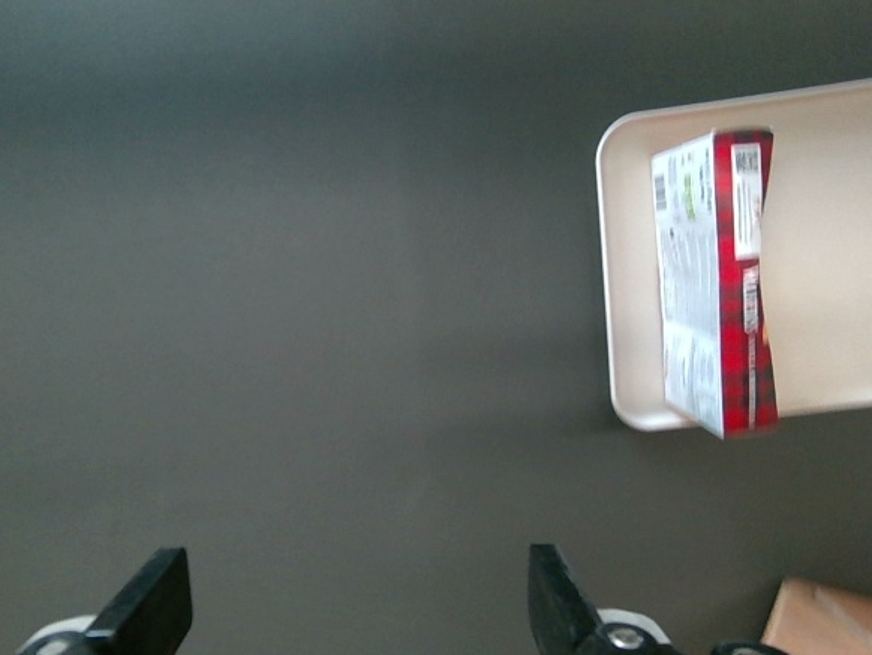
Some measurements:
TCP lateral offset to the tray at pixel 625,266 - 21 centimeters to the right
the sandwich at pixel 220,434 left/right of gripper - sandwich not found
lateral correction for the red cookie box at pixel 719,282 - right
